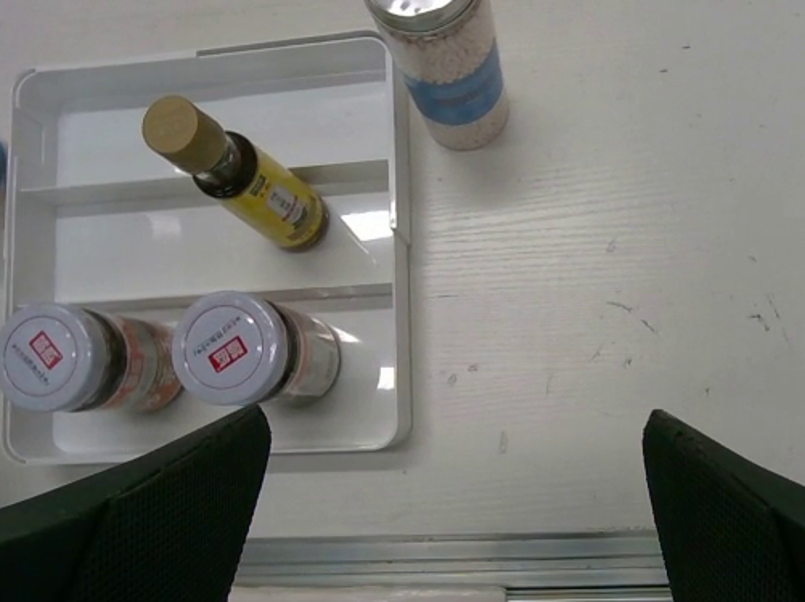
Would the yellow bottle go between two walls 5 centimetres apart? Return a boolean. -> true
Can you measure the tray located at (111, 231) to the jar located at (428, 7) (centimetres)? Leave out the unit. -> 30.0
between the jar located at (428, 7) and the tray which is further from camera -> tray
